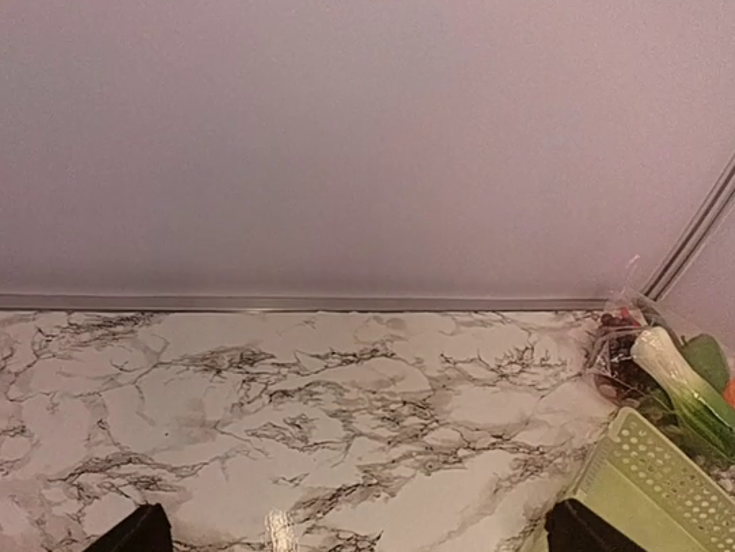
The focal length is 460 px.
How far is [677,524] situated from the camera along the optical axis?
1.412 feet

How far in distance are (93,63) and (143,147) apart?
10.1 centimetres

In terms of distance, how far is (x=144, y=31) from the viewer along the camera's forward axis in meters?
0.334

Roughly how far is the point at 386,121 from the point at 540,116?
18.1cm

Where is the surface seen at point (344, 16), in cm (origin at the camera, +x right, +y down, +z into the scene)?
(-1.9, -23.3, 36.9)

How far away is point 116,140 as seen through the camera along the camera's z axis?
395 millimetres

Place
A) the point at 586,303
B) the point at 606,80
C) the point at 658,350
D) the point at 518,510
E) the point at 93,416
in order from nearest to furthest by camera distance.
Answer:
the point at 93,416, the point at 518,510, the point at 606,80, the point at 658,350, the point at 586,303

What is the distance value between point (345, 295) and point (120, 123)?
354 mm

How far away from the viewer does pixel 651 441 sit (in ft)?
1.432

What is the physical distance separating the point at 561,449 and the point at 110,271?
23.00 inches

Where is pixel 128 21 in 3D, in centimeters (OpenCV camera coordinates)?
(-20.6, -22.5, 32.2)

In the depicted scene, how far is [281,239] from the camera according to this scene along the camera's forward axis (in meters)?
0.526

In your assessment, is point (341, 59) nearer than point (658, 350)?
Yes

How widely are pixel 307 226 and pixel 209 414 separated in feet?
0.766

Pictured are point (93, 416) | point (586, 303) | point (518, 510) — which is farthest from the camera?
point (586, 303)

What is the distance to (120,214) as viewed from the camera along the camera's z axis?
17.73 inches

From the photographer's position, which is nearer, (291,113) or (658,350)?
(291,113)

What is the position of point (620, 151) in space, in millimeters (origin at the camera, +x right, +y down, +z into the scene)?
(336, -168, 535)

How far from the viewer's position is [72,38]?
0.315 meters

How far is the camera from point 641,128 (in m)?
0.513

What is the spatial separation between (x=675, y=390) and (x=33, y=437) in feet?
2.465

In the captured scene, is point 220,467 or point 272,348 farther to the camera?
point 272,348

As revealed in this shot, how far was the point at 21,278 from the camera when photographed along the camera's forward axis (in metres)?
0.464
